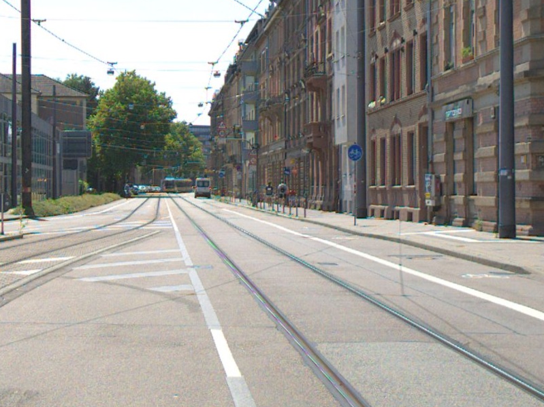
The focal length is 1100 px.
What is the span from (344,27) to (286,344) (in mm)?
43300

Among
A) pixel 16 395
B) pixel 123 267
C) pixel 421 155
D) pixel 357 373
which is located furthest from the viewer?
pixel 421 155

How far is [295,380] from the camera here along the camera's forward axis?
28.8 ft

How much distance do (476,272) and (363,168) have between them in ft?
94.1

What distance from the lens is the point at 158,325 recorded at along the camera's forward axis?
1196 cm

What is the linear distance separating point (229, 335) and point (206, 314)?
181 cm

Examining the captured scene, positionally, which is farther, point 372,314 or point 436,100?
point 436,100

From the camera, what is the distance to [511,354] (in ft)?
33.4

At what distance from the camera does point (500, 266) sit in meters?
21.7

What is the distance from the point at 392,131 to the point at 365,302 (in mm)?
31262

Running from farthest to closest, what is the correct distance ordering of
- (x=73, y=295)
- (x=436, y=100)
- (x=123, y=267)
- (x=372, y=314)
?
(x=436, y=100)
(x=123, y=267)
(x=73, y=295)
(x=372, y=314)

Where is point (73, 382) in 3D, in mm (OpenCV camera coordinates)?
(-1551, 1328, 8517)

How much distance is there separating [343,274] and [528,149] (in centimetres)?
1094

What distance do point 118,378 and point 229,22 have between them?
1956 centimetres

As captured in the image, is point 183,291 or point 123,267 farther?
point 123,267

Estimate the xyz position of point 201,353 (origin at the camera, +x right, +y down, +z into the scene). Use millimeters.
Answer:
(-645, 1312, 10081)

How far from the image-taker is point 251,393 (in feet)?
26.8

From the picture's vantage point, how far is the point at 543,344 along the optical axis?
11114mm

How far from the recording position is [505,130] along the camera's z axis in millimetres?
27864

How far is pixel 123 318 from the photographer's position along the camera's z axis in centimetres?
1252

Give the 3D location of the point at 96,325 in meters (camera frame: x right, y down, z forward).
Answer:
(-1.91, 1.27, 11.88)

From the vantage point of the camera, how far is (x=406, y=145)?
4288 cm

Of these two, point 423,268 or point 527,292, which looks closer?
point 527,292
